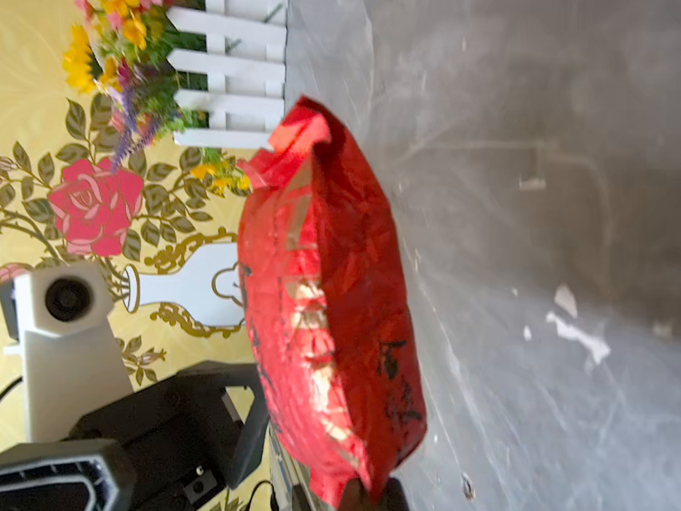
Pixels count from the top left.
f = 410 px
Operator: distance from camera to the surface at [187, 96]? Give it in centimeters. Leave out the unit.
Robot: 45.8
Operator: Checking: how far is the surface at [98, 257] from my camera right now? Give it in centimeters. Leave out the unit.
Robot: 58.7
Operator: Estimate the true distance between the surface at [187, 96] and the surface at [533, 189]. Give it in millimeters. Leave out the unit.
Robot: 414
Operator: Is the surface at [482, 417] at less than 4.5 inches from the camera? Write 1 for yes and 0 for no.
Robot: 0
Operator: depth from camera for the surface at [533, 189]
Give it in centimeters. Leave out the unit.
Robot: 14.2
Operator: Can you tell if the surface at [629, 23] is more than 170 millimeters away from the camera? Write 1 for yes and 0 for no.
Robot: 0
